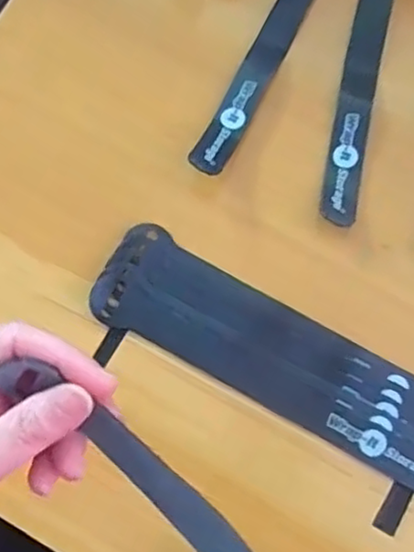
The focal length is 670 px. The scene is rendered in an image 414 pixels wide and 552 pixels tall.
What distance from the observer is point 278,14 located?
15.66 inches

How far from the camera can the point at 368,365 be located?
337 millimetres

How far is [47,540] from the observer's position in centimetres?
31.7

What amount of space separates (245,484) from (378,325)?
10.4 centimetres

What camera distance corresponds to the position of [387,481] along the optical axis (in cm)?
32.6

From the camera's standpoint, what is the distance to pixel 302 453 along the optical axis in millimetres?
329

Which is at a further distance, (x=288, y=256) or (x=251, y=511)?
(x=288, y=256)

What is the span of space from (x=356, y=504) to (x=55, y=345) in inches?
6.66

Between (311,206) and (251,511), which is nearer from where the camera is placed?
(251,511)

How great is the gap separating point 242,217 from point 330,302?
6.7 centimetres

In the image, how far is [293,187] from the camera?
1.221ft

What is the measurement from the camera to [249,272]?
1.171 feet

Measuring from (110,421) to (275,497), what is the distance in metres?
0.110

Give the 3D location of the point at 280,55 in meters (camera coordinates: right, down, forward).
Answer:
(0.042, -0.127, 0.391)

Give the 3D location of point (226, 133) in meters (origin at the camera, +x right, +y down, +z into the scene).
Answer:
(0.011, -0.077, 0.368)

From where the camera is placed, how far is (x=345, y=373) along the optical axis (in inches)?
13.22

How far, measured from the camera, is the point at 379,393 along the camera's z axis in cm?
33.4

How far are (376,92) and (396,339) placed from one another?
142mm

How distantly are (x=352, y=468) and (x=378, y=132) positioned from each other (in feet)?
0.596

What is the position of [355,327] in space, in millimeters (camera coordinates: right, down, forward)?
(76, 26, 343)
